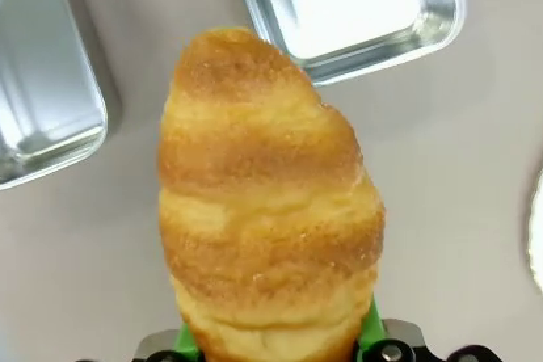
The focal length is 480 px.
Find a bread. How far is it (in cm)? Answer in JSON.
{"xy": [268, 231], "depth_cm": 10.3}
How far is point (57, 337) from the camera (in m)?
0.419
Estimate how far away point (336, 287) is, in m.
0.105
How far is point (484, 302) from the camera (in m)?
0.380
